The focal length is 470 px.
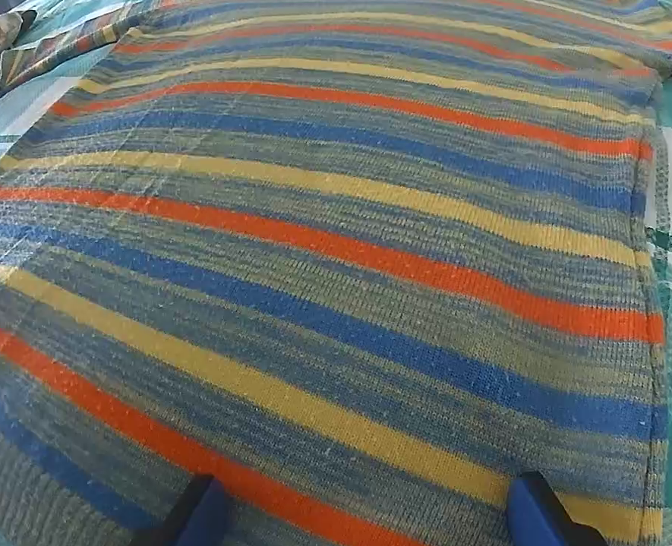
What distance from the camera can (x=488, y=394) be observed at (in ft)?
0.363

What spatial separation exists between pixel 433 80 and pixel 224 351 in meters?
0.154

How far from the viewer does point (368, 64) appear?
0.218 metres

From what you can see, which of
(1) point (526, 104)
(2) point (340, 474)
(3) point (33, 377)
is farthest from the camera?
(1) point (526, 104)

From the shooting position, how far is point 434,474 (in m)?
0.101

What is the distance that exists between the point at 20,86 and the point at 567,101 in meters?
0.462

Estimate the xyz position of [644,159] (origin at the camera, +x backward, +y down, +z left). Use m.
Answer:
(-0.153, -0.050, -0.119)

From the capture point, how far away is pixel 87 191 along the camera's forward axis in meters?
0.194

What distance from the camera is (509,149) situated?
0.544 feet

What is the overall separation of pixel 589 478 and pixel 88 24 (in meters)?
0.593

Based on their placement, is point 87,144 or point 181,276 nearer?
point 181,276

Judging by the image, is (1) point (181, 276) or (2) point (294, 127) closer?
(1) point (181, 276)

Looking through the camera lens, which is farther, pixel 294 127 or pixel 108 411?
pixel 294 127

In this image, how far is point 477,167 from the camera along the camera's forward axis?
0.529ft

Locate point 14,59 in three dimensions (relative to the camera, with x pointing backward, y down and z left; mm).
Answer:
(-434, -284, 392)

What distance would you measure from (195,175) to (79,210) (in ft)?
0.190

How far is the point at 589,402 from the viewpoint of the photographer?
104 millimetres

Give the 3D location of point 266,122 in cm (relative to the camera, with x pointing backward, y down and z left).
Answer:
(-19.7, -6.7, 3.0)

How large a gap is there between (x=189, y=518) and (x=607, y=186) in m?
0.165

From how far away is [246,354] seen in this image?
0.128m

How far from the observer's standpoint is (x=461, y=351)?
11.9 cm

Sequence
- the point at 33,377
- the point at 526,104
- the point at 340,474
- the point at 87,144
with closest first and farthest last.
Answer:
1. the point at 340,474
2. the point at 33,377
3. the point at 526,104
4. the point at 87,144

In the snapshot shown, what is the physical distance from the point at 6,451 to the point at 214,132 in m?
0.154
